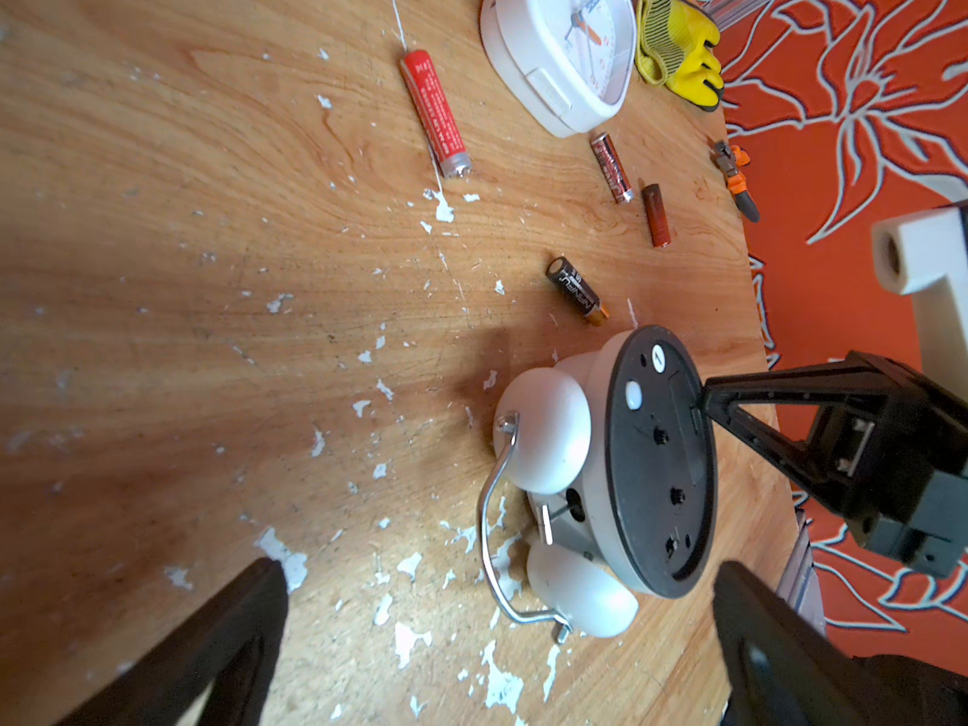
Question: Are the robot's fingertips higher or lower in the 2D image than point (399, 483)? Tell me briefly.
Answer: In the 2D image, the robot's fingertips appear lower than point (399, 483).

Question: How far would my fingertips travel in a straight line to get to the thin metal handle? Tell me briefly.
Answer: Estimated at 6.4 cm.

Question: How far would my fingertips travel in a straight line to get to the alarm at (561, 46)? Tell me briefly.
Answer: Estimated at 23.0 cm.

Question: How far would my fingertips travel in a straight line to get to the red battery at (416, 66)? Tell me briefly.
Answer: Estimated at 18.4 cm.

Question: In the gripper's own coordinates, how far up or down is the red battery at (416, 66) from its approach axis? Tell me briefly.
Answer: You'd move 11.1 cm up.

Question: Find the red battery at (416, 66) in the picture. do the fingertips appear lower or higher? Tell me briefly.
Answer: In the picture, the fingertips appear lower than the red battery at (416, 66).

